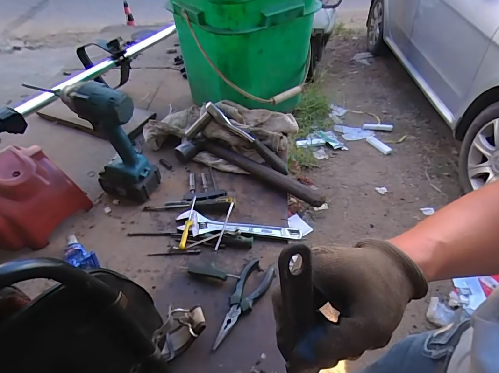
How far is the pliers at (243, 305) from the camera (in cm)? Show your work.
Edges: (258, 260), (213, 351)
Physical size across the line of sight ≈ 16.5 cm
Size in pixels = √((258 - 213)² + (351 - 260)²) = 102 px
Focal length ≈ 320 px
Depth = focal length · physical size / size in pixels = 320 · 16.5 / 102 = 51.8 cm
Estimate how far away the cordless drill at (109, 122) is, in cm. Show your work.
Edges: (83, 81), (145, 202)
Physical size across the line of sight ≈ 27.3 cm
Size in pixels = √((145 - 83)² + (202 - 81)²) = 136 px
Depth = focal length · physical size / size in pixels = 320 · 27.3 / 136 = 64.2 cm
